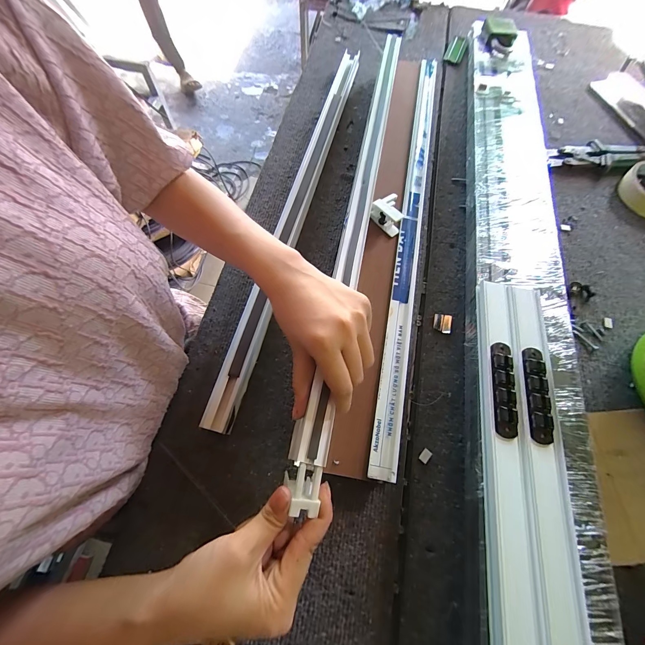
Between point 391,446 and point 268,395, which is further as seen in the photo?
point 268,395

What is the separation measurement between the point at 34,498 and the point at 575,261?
1.886ft

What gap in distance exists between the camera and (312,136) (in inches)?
19.73

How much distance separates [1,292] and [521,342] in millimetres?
366

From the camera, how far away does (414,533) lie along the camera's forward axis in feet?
0.901

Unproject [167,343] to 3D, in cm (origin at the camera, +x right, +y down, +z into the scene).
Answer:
(-13.1, 1.8, 25.5)

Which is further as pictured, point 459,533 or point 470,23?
point 470,23

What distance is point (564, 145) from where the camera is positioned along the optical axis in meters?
0.479

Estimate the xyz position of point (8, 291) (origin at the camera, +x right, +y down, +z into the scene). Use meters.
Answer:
(-0.154, -0.015, 0.148)

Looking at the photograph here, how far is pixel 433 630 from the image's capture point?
24.7 cm

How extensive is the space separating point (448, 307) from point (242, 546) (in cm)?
31.1

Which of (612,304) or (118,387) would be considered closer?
(118,387)

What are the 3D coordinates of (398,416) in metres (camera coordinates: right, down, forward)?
(0.073, 0.090, 0.290)

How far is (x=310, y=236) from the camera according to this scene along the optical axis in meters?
0.411

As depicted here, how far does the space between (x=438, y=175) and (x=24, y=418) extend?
52.5 cm

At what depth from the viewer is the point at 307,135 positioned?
1.653 feet

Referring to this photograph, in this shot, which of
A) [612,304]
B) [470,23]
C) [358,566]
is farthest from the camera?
[470,23]

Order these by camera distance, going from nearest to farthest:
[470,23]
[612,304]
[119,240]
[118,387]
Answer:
[119,240] < [118,387] < [612,304] < [470,23]

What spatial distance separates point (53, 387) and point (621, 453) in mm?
487

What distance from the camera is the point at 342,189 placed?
446 mm

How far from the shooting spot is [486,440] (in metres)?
0.246

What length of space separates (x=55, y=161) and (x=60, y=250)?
0.208 ft

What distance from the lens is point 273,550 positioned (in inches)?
8.78
